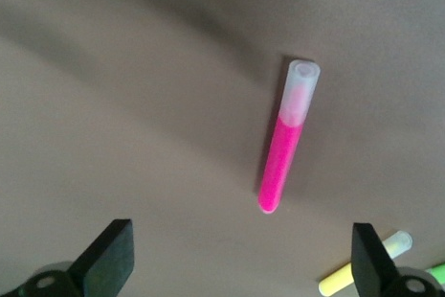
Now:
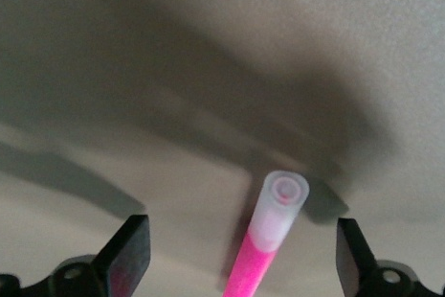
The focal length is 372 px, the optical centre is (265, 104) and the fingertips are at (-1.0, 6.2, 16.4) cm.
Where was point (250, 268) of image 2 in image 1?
[281, 150]
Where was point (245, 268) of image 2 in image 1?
[277, 151]
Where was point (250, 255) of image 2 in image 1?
[279, 135]
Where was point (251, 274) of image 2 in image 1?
[282, 155]
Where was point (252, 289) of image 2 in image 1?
[284, 170]
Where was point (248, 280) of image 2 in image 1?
[280, 162]
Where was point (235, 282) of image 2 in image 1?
[270, 168]
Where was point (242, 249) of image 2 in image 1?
[273, 135]
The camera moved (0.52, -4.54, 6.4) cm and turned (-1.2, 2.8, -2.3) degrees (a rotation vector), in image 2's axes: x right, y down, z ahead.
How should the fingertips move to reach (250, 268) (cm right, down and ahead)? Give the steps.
Match in image 1: (281, 150)
Lens distortion: small
Corrected for the turn = (281, 150) rotated by (1.2, -2.8, 2.3) degrees = (261, 142)
Shift in y = 142 - 268 = -126 px
Pixels from centre = 142 - 104 = 38 px
Depth = (focal length · move down - pixels from centre · move ahead) / shift = (372 · (-4.54) - 38 · 6.4) / (-126) = (-1688.88 - 243.2) / (-126) = -1932.08 / (-126) = 15.3 cm
Right of the camera = (x - centre x) · depth / focal length = (250 - 265) · 15.3 / 372 = -0.6 cm
Down from the camera = (y - centre y) · depth / focal length = (268 - 104) · 15.3 / 372 = 6.7 cm
Offset = (right, down, depth) - fingertips = (-0.6, 6.7, 15.3) - (-1.0, 6.2, 16.4) = (0.4, 0.5, -1.1) cm
Between the fingers? yes
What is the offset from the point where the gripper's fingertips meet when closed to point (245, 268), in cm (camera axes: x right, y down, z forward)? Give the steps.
Match in image 1: (277, 151)
Lens distortion: small
Corrected for the turn = (277, 151) rotated by (1.2, -2.8, 2.3) degrees = (257, 143)
Shift in y = 143 - 268 = -125 px
Pixels from centre = 143 - 104 = 39 px
Depth = (focal length · move down - pixels from centre · move ahead) / shift = (372 · (-4.54) - 39 · 6.4) / (-125) = (-1688.88 - 249.6) / (-125) = -1938.48 / (-125) = 15.5 cm
Right of the camera = (x - centre x) · depth / focal length = (245 - 265) · 15.5 / 372 = -0.8 cm
Down from the camera = (y - centre y) · depth / focal length = (268 - 104) · 15.5 / 372 = 6.8 cm
Offset = (right, down, depth) - fingertips = (-0.8, 6.8, 15.5) - (-1.0, 6.2, 16.4) = (0.2, 0.6, -0.9) cm
Between the fingers? yes
